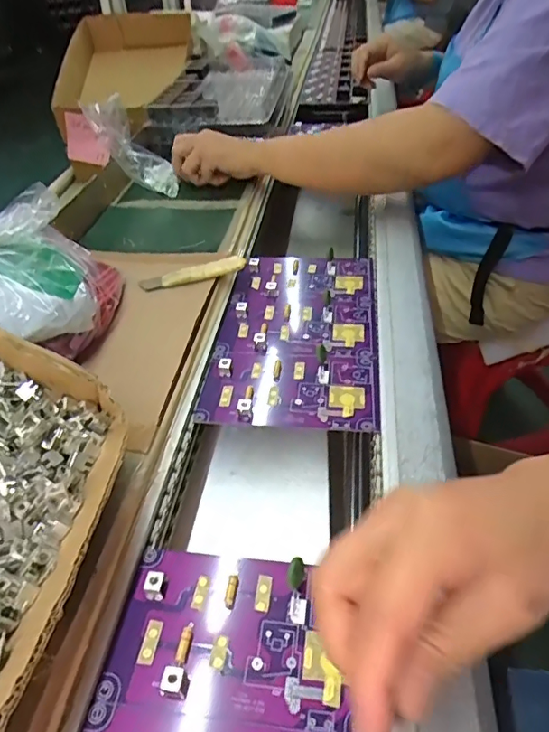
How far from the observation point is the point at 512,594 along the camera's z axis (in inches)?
7.50

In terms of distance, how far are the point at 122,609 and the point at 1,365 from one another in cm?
17.1

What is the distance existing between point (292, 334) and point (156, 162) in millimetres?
426

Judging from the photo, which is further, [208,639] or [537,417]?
[537,417]

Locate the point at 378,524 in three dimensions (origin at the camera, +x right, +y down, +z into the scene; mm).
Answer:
(42, 64, 206)

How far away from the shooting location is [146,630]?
28.2 cm

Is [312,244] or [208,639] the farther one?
[312,244]

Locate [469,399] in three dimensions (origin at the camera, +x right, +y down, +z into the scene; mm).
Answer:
(368, 64, 962)

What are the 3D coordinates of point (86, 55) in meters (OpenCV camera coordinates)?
(-0.452, -0.745, 1.227)

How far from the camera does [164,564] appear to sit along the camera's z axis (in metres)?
0.309

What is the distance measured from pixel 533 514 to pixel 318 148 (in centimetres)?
52.2

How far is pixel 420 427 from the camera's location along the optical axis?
36.6 centimetres

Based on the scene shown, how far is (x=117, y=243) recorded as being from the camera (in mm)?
610

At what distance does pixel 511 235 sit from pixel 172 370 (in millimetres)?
590

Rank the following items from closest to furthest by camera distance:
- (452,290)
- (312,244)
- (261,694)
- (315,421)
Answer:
(261,694) < (315,421) < (452,290) < (312,244)

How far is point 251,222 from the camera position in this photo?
639 millimetres

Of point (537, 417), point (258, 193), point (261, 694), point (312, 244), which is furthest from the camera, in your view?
point (537, 417)

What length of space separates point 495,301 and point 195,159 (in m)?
0.507

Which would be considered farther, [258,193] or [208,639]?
[258,193]

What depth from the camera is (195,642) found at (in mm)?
275

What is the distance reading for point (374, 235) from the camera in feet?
2.004

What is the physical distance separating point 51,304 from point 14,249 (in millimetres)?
59

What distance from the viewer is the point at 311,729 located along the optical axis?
244mm
